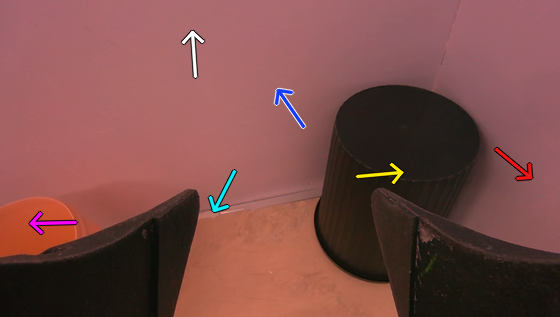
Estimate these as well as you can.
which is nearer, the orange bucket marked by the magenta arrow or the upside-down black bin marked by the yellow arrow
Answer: The upside-down black bin.
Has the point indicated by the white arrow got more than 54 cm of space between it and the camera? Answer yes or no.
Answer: No.
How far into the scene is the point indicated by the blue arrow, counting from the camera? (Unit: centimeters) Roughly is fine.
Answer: 44 cm.
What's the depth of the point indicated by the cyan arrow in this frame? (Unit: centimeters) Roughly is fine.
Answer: 67 cm.
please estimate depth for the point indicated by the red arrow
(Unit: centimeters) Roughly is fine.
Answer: 31 cm.
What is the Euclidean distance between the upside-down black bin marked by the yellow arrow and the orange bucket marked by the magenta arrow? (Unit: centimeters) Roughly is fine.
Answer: 59 cm.
